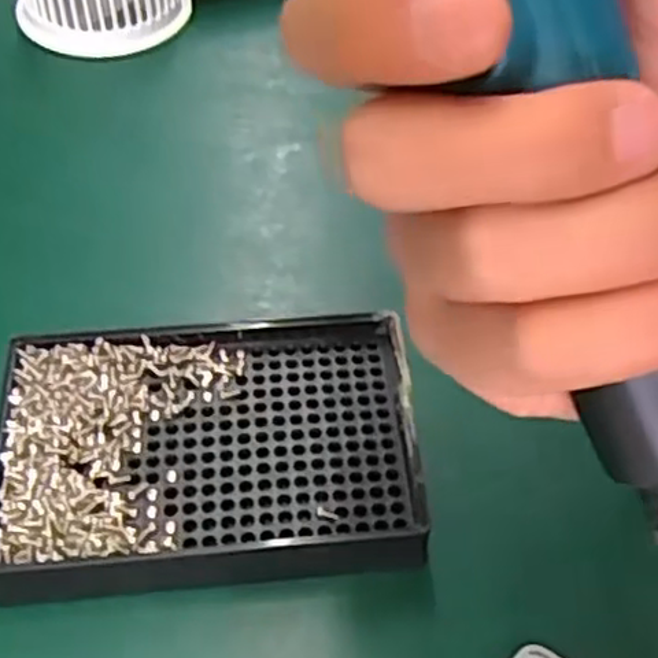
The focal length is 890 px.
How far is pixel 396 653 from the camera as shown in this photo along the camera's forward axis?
274 mm

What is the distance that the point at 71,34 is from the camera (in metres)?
0.447

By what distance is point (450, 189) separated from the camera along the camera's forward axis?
0.475ft

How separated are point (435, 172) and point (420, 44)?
0.020 meters

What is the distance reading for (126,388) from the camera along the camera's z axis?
312 millimetres

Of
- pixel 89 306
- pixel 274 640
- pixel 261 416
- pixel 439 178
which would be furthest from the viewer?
pixel 89 306

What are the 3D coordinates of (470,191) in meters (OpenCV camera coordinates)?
(0.023, -0.023, 0.144)

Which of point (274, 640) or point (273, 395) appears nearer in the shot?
point (274, 640)

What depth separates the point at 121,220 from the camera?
38.9cm

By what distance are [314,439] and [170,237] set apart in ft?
0.406

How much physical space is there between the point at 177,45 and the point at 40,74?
0.070 meters

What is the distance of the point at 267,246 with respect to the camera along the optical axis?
0.378m

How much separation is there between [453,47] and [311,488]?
0.612 feet

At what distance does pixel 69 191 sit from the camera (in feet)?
1.316

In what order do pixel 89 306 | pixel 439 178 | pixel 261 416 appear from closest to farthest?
pixel 439 178
pixel 261 416
pixel 89 306

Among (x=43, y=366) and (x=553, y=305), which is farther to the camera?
(x=43, y=366)

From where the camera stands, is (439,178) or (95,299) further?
(95,299)

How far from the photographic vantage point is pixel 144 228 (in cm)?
38.5

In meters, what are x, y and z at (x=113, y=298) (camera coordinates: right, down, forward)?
(-0.086, -0.013, 0.359)

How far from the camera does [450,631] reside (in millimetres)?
279

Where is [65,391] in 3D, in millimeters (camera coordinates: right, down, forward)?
(-90, 21, 306)

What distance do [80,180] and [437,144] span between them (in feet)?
0.970

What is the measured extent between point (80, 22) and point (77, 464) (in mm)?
256
